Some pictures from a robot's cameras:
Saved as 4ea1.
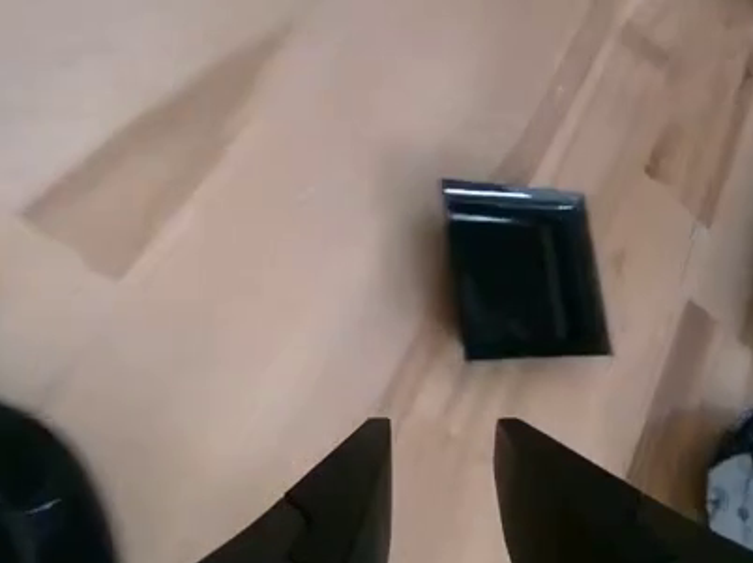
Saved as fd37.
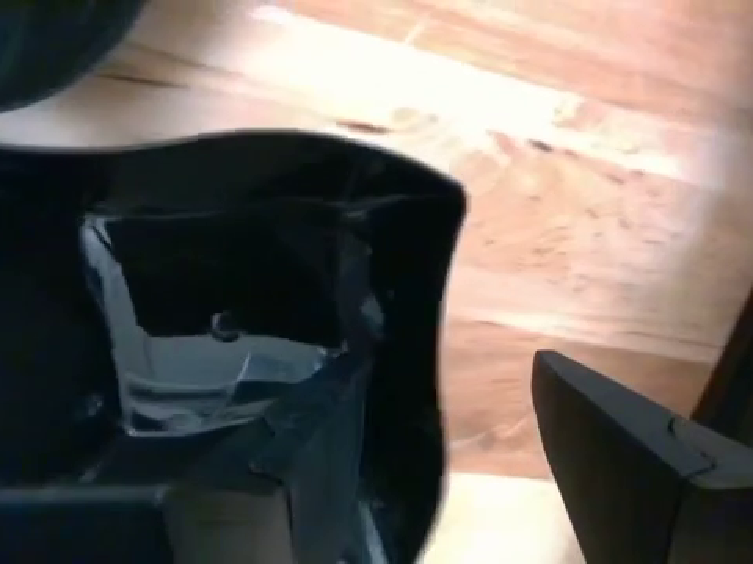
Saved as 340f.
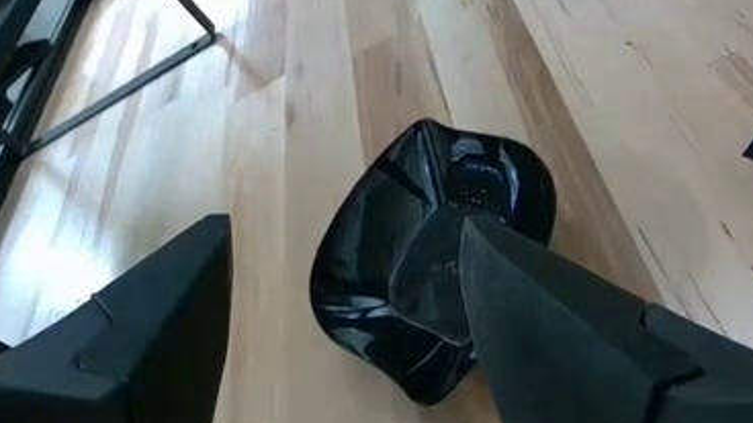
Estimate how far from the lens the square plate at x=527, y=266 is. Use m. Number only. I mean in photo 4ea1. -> 0.22
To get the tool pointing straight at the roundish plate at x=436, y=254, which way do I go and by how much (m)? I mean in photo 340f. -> right 0.04; down 0.06
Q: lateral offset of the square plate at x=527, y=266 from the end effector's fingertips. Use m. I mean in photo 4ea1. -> right 0.04
